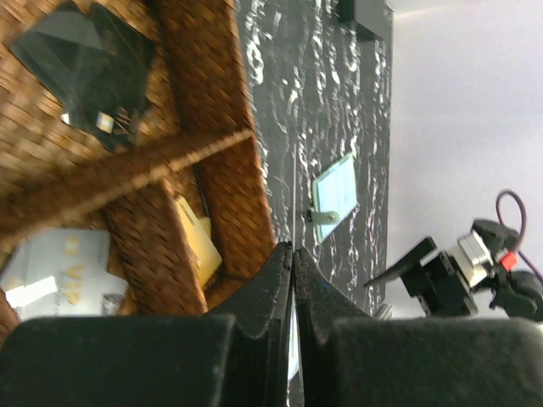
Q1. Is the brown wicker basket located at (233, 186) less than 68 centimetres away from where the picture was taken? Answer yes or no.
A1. Yes

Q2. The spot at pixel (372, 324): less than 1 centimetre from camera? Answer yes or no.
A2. No

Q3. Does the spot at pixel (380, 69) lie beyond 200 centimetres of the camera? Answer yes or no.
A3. No

